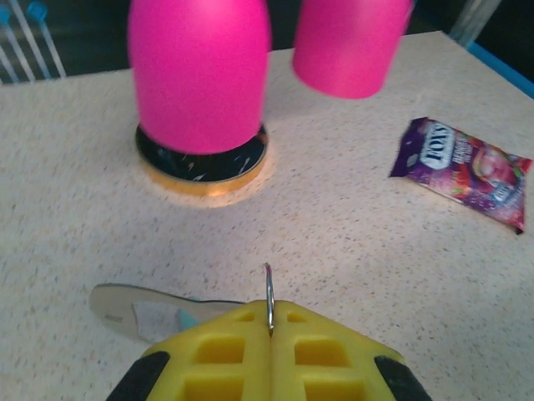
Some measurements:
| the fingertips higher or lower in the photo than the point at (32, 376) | higher |
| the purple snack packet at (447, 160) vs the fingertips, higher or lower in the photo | higher |
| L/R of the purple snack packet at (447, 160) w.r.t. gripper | right |
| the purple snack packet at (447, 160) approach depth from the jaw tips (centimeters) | 31 |
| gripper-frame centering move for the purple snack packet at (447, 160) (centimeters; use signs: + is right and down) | (22, 7) |
